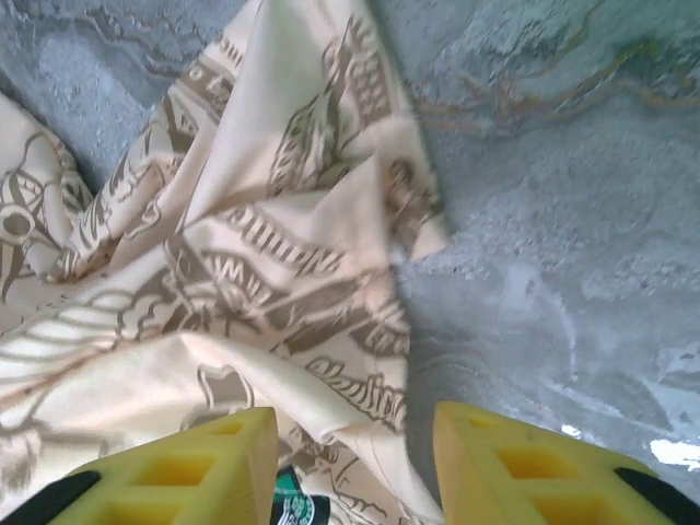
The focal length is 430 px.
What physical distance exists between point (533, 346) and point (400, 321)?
0.048 meters

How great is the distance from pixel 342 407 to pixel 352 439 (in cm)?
1.1

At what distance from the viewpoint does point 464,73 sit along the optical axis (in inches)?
5.87

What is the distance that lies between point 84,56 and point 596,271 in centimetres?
27.8

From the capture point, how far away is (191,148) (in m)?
0.194

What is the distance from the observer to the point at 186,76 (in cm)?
20.1

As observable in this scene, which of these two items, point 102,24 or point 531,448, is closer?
point 531,448

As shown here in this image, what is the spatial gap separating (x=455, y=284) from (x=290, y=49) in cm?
10.8

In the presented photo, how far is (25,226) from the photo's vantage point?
24.4 cm

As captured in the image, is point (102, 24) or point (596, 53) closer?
point (596, 53)

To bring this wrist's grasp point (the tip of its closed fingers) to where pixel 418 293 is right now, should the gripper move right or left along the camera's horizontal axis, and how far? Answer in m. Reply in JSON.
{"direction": "right", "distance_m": 0.025}

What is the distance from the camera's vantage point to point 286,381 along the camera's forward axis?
0.507ft

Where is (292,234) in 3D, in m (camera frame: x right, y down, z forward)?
(-0.021, -0.010, 0.155)

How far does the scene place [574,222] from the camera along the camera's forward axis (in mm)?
140

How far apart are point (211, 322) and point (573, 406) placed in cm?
13.7

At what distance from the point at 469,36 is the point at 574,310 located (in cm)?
10.0

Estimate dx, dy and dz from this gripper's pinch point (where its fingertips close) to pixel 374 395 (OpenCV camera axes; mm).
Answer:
(7, 12, 59)

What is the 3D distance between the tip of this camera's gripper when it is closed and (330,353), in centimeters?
6.8

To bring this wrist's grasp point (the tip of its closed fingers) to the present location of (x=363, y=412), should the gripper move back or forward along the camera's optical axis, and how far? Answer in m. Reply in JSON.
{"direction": "forward", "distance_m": 0.056}

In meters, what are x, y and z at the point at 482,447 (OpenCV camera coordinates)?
(0.022, 0.031, 0.070)

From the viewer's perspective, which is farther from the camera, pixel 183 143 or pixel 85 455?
pixel 183 143

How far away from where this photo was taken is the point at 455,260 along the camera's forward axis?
0.159m

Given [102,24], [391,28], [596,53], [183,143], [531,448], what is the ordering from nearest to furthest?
[531,448]
[596,53]
[391,28]
[183,143]
[102,24]

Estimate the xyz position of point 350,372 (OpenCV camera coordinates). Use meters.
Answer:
(0.000, 0.040, 0.157)

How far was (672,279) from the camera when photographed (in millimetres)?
130

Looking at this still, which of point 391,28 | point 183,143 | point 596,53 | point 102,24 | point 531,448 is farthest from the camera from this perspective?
point 102,24

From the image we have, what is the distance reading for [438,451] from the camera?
0.296 feet
